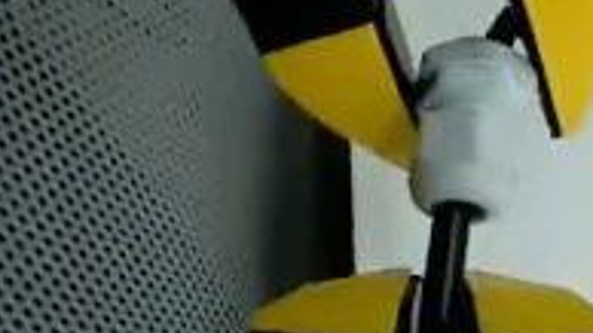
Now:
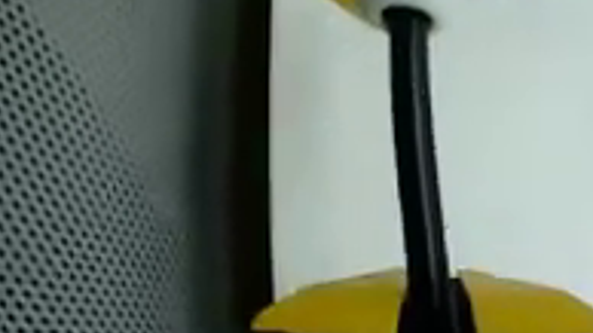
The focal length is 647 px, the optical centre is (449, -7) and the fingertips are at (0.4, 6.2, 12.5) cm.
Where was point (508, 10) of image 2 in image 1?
[560, 149]
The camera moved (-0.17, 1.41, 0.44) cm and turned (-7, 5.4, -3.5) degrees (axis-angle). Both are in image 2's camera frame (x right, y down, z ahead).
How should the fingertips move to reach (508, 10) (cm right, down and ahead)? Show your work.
In image 1: (560, 149)
Lens distortion: too large to triangulate
Depth ~ 22.6 cm
Right of the camera = (x - centre x) * depth / focal length = (508 - 449) * 22.6 / 647 = 2.1 cm
Down from the camera = (y - centre y) * depth / focal length = (10 - (-7)) * 22.6 / 647 = 0.6 cm
From the fingertips = (right, down, depth) - fingertips = (2.1, 0.6, 22.6) - (0.4, 6.2, 12.5) = (1.7, -5.6, 10.1) cm
Would the fingertips close on that exact spot? no
